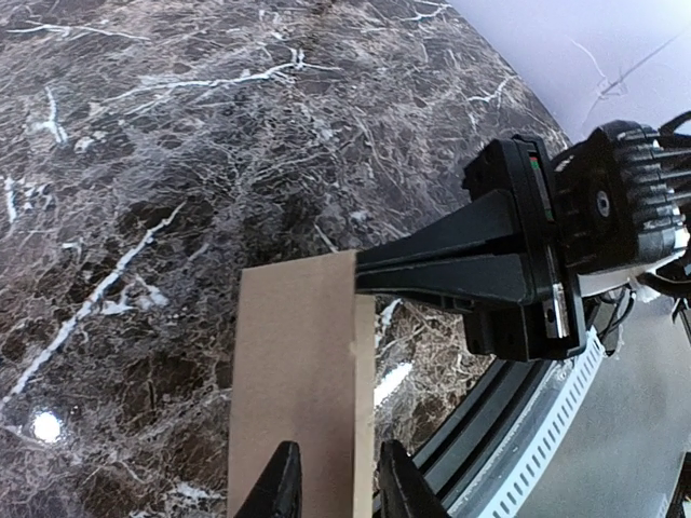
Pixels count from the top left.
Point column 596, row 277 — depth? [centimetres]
14.9
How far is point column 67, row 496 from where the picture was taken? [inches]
5.9
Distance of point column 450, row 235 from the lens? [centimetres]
13.8
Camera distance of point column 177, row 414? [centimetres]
19.6
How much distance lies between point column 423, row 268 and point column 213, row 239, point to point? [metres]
0.157
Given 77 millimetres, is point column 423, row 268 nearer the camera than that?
no
